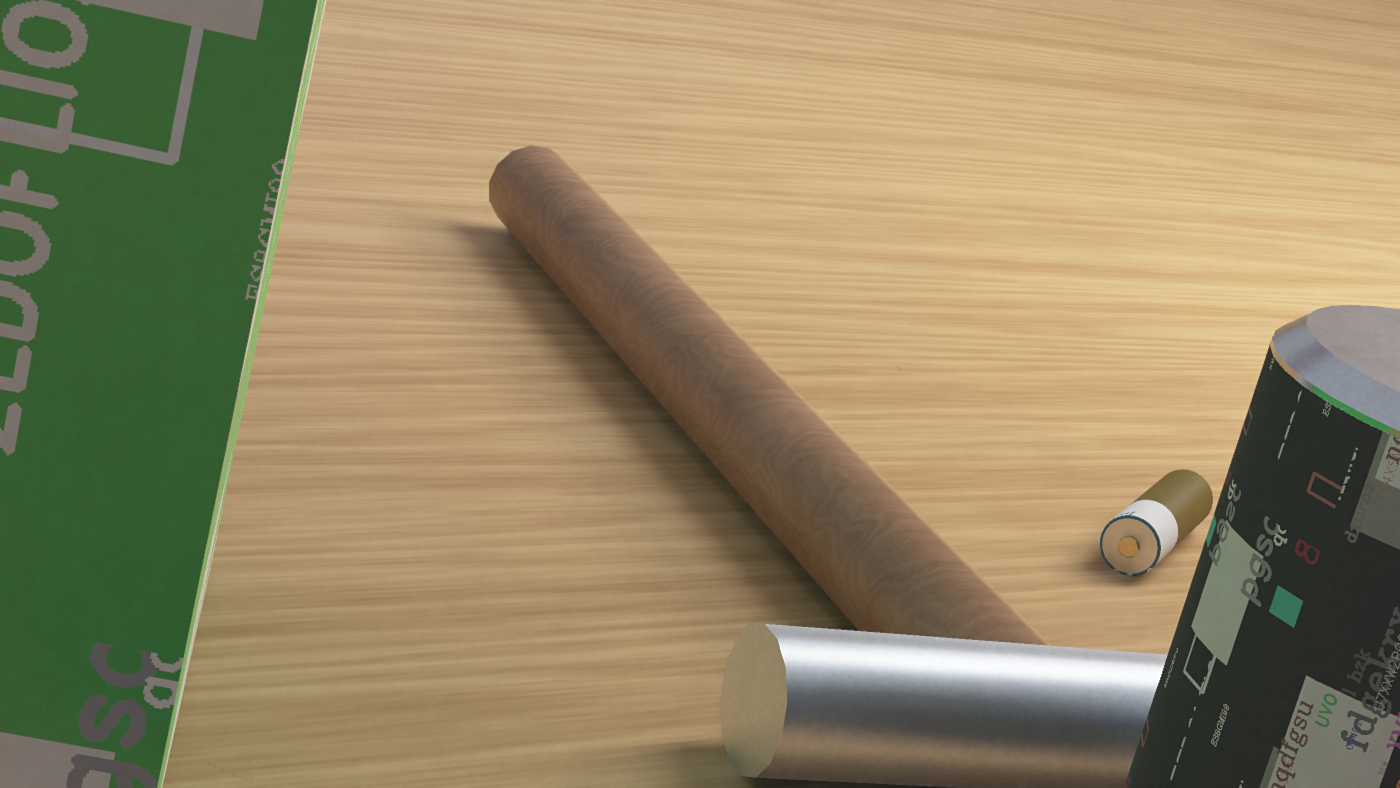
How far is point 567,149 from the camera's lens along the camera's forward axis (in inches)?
34.09

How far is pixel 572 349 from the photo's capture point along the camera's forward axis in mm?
668

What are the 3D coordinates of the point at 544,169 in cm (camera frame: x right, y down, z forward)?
(-4.3, -6.2, 73.2)

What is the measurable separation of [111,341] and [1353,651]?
18.2 centimetres

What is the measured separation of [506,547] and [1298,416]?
0.645 feet

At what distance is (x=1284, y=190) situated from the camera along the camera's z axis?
1107 mm

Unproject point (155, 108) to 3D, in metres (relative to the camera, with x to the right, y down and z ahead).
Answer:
(-0.060, -0.032, 0.295)

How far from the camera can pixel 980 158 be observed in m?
1.01

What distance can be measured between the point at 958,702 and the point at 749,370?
153 millimetres

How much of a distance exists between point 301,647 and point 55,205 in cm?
18.3

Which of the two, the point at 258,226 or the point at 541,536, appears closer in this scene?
the point at 258,226

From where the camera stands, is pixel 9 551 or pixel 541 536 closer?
pixel 9 551

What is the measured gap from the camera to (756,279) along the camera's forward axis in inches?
30.43

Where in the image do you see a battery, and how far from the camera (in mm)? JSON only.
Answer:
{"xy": [1156, 522], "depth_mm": 609}

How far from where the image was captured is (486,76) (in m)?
0.94

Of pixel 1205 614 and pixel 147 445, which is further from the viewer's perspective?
pixel 1205 614

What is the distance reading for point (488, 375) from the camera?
2.077 ft

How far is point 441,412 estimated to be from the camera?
23.65 inches
